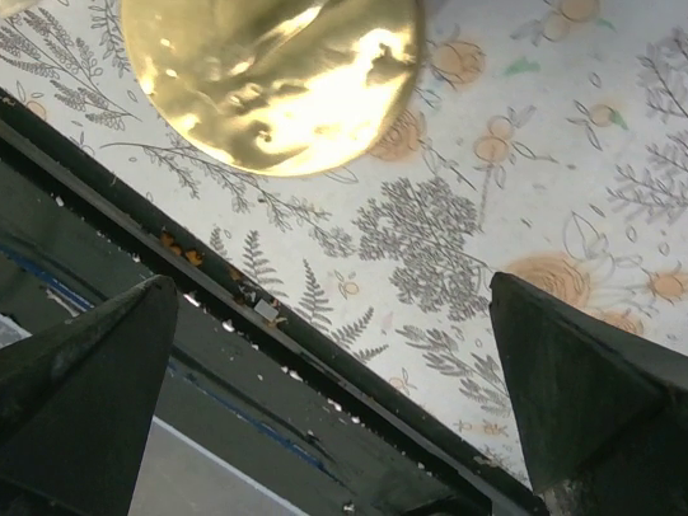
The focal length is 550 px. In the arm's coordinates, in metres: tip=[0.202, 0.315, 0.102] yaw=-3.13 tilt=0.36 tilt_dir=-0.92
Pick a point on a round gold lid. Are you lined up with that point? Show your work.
Round gold lid: pixel (271, 13)
Going straight down, the gripper lands at: (384, 133)
Gap right in the image ≈ -0.021 m
Gap up in the image ≈ 0.064 m
Image right, in the arm's axes = (cos(yaw), sin(yaw)) = (cos(-3.13), sin(-3.13)) = (-1.000, -0.012)
Image up, in the arm's axes = (-sin(yaw), cos(yaw)) = (0.012, -1.000)
Move = gap right × image right + gap up × image up = -0.021 × (-1.000, -0.012) + 0.064 × (0.012, -1.000) = (0.022, -0.064) m
Goal = tip + move = (0.202, 0.315) + (0.022, -0.064) = (0.224, 0.251) m
Length of the move = √(0.022² + (-0.064)²) = 0.068 m
Lined up (within 0.02 m)? 0.068 ≥ 0.02, so no
